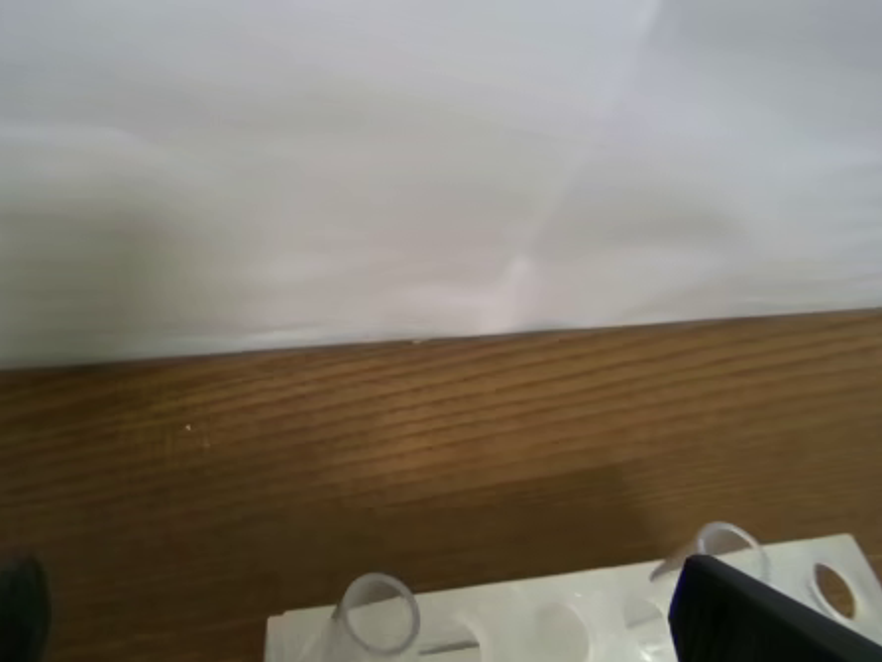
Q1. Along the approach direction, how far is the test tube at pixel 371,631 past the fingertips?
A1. 4.4 centimetres

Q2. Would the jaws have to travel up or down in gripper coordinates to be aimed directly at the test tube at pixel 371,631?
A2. down

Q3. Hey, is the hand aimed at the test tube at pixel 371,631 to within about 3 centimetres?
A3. no

